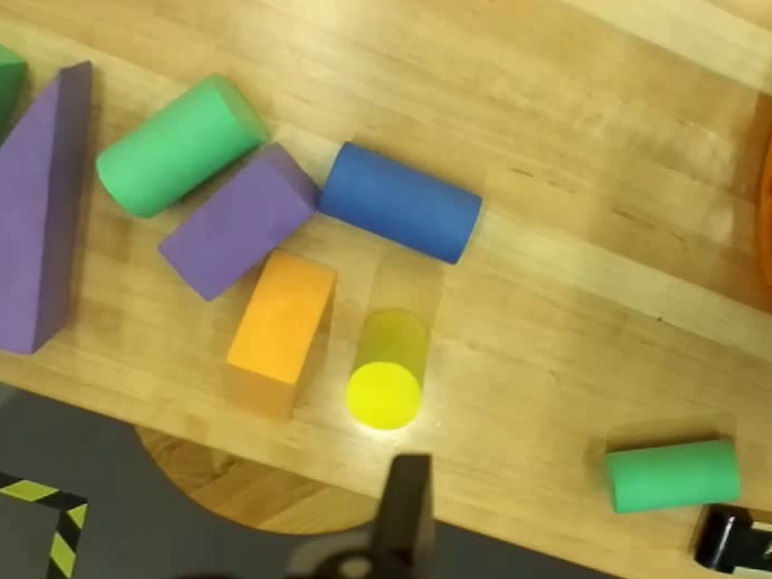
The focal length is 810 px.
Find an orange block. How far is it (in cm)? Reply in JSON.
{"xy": [280, 320], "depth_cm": 42.7}
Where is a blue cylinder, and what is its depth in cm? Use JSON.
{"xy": [399, 203], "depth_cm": 39.2}
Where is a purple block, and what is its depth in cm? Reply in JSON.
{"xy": [240, 222], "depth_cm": 40.2}
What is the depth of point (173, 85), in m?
0.409
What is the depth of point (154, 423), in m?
0.482
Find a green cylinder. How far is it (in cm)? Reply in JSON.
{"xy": [673, 475], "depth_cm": 47.2}
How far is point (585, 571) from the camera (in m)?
1.728
